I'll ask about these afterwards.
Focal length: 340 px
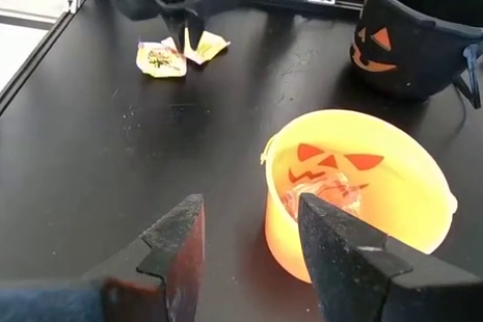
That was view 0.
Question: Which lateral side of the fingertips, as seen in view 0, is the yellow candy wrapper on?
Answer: Left

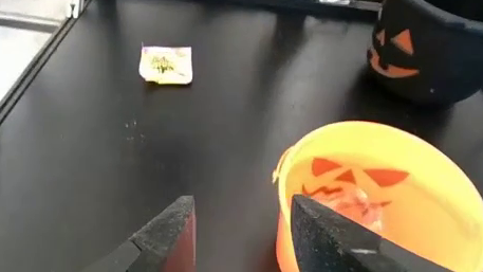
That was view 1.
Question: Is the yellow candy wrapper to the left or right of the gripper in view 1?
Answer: Left

